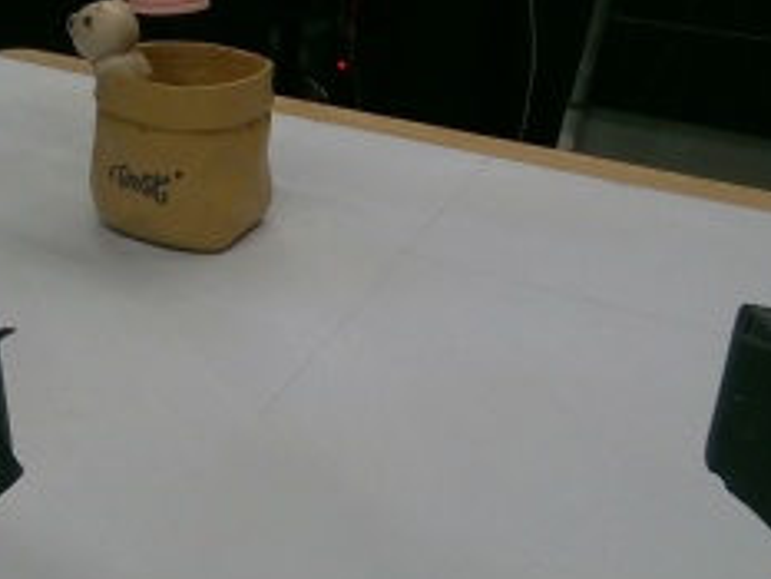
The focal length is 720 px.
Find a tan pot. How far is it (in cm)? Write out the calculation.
Position in the image: (183, 183)
Endpoints: (94, 147), (266, 147)
Size in the image = 266 - 94 = 172 px
True size ≈ 7.6 cm
Depth = focal length * true size / size in the image = 720 * 7.6 / 172 = 31.8 cm
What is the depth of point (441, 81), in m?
1.759
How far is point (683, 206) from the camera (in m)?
0.389
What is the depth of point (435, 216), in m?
0.369
